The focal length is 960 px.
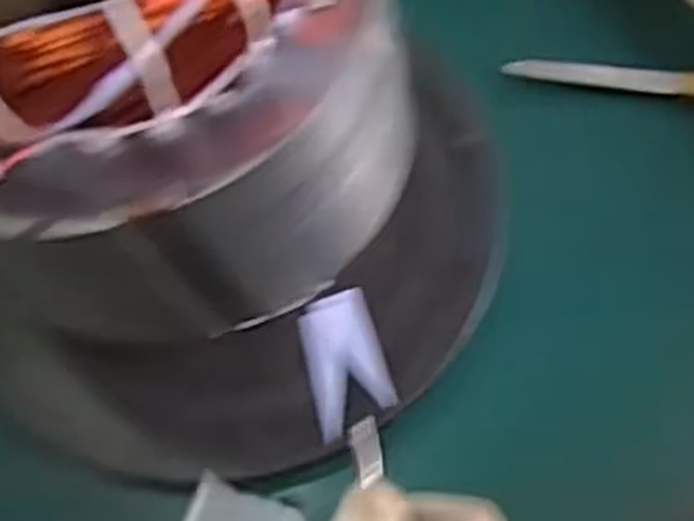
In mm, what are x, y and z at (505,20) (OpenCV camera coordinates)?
(67, -101, 394)

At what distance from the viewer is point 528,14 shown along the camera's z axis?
39.4cm

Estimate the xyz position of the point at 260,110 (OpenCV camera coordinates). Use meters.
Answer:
(-0.021, -0.039, 0.256)

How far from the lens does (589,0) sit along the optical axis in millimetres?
394

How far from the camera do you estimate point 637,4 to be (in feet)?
1.277

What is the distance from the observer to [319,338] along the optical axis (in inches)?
13.92

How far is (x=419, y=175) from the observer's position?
1.217 ft

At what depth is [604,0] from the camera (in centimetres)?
39.3

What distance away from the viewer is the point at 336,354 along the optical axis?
1.152 ft

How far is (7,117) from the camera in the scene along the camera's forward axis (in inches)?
8.54

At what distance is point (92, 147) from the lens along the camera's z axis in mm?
248
